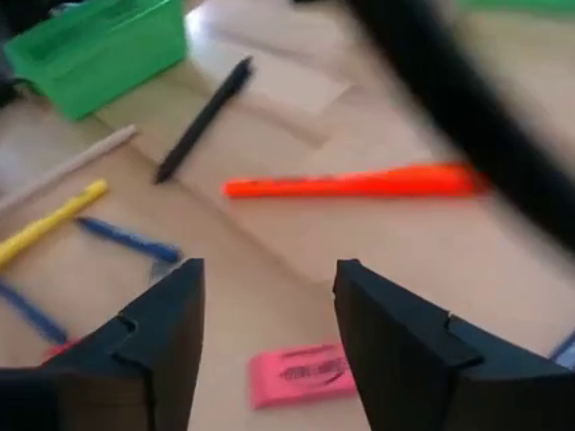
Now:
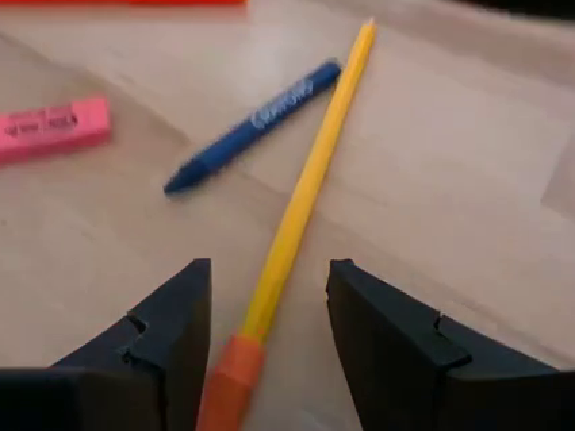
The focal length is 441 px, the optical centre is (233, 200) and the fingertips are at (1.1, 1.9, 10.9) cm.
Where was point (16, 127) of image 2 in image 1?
[289, 371]
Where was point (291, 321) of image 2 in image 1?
out of view
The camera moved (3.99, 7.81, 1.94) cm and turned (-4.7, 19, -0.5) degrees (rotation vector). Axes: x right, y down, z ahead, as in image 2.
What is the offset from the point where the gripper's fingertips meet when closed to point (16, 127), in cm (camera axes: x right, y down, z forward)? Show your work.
Match in image 1: (289, 371)
Lens distortion: small
Without the rotation = (289, 371) rotated by (4.7, -19, 0.5) degrees = (140, 332)
Disparity in y = 332 − 127 = 205 px
Pixels from centre = 332 − 200 = 132 px
Depth = (focal length × move down − pixels from centre × move ahead) ÷ disparity = (441 × 7.81 − 132 × 1.94) ÷ 205 = (3444.21 − 256.08) ÷ 205 = 3188.13 ÷ 205 = 15.6 cm
Right of the camera = (x − centre x) × depth ÷ focal length = (16 − 233) × 15.6 ÷ 441 = -7.7 cm
Down from the camera = (y − centre y) × depth ÷ focal length = (127 − 200) × 15.6 ÷ 441 = -2.6 cm
From the fingertips = (right, down, depth) − fingertips = (-7.7, -2.6, 15.6) − (1.1, 1.9, 10.9) = (-8.8, -4.5, 4.7) cm
Would closing now pinch that exact spot? no
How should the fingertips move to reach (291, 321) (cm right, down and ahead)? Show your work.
Match in image 1: out of view, so can't triangulate
Depth ≈ 11.4 cm
Right of the camera = (x − centre x) × depth ÷ focal length = (291 − 233) × 11.4 ÷ 441 = 1.5 cm
Down from the camera = (y − centre y) × depth ÷ focal length = (321 − 200) × 11.4 ÷ 441 = 3.1 cm
From the fingertips = (right, down, depth) − fingertips = (1.5, 3.1, 11.4) − (1.1, 1.9, 10.9) = (0.4, 1.2, 0.5) cm
Would closing now pinch that exact spot? maybe
